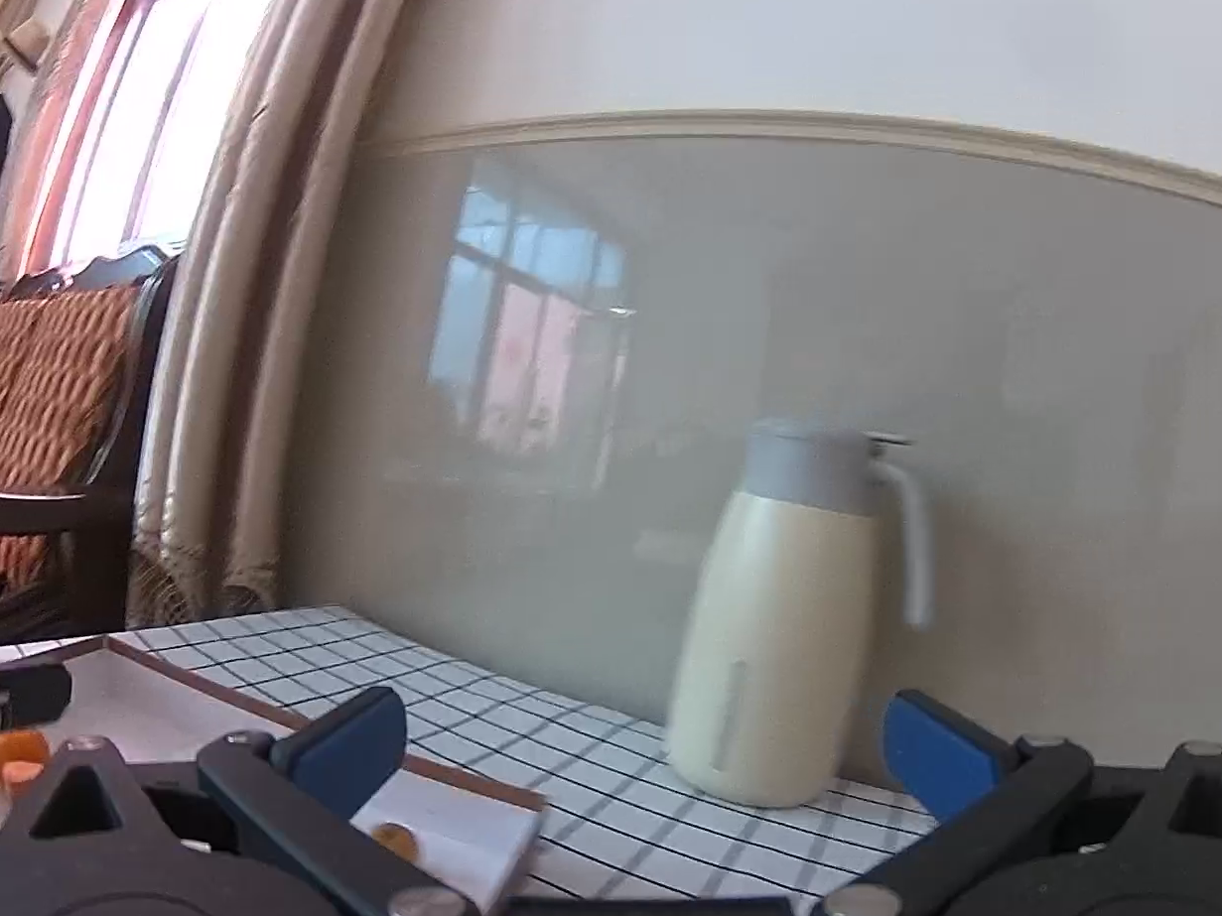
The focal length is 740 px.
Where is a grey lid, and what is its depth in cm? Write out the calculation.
Location: (816, 465)
Edge pixels: (747, 454), (869, 474)
Size in the image = √((869 - 747)² + (474 - 454)²) = 124 px
Real size ≈ 8.7 cm
Depth = focal length × real size / size in the image = 740 × 8.7 / 124 = 51.9 cm
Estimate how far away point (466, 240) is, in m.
0.74
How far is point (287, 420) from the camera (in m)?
0.76
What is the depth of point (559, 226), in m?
0.69
